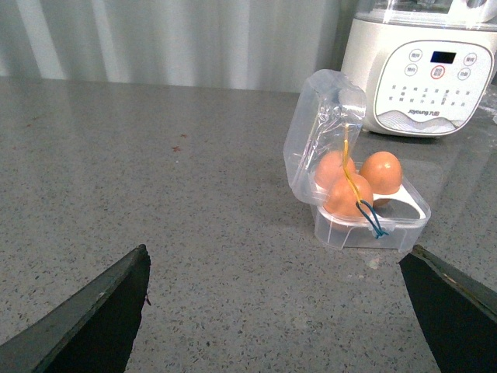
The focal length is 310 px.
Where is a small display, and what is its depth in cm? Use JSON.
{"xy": [439, 57], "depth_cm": 42.7}
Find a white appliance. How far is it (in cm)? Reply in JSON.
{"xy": [420, 56], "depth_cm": 42.9}
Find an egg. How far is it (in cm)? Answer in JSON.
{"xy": [340, 202], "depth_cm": 25.6}
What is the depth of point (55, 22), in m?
0.655
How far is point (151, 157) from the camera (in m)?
0.413
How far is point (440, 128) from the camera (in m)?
0.478
